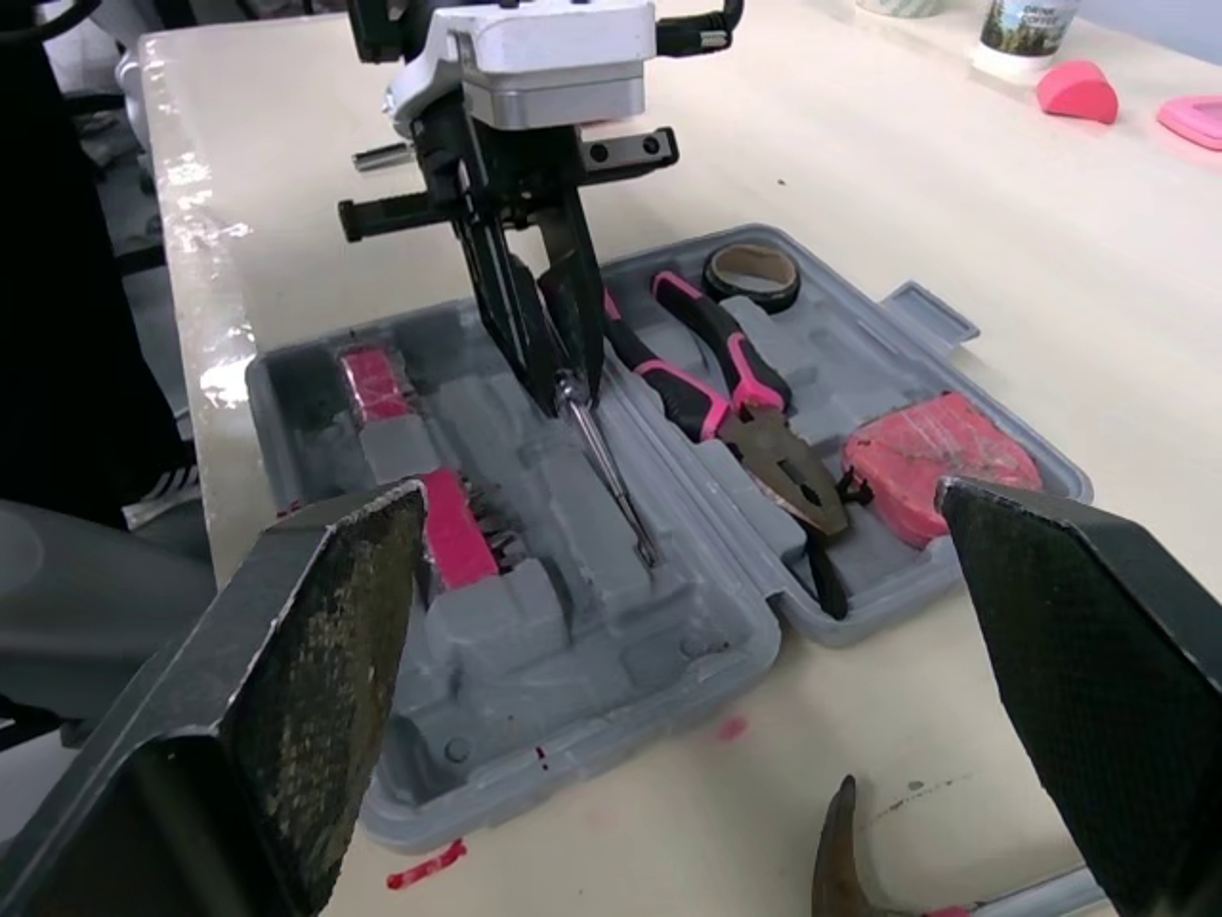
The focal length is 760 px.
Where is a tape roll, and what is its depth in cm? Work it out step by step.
Pixel: (755, 274)
Edge pixels: (707, 262), (799, 286)
Apparent size = √((799 - 707)² + (286 - 262)²) = 95 px
Actual size ≈ 4.2 cm
Depth = focal length · actual size / apparent size = 760 · 4.2 / 95 = 33.6 cm
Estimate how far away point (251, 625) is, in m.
0.06
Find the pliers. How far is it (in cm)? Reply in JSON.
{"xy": [736, 392], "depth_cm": 28.1}
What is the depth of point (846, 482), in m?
0.26
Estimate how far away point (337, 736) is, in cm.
7.0
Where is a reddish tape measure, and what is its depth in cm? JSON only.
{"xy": [936, 461], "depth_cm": 25.3}
